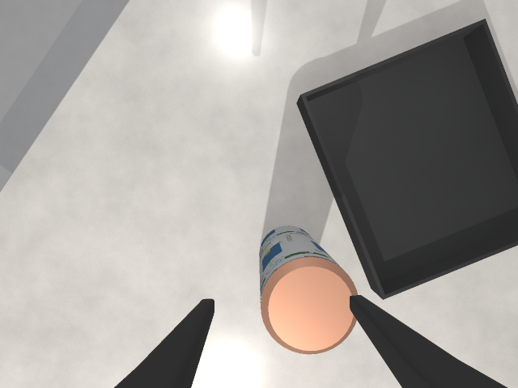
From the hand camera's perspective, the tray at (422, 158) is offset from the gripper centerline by 8.0 cm up.
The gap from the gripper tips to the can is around 2.0 cm.
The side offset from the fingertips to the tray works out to 13.9 cm right.
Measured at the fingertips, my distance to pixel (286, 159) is 17.0 cm.
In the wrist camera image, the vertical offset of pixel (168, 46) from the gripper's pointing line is 18.1 cm up.
